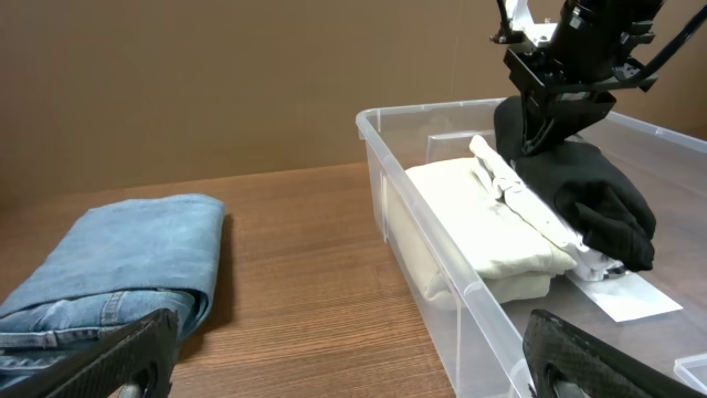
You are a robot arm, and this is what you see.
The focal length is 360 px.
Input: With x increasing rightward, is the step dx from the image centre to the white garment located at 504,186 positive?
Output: Yes
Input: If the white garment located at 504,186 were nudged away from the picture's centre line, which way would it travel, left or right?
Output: Right
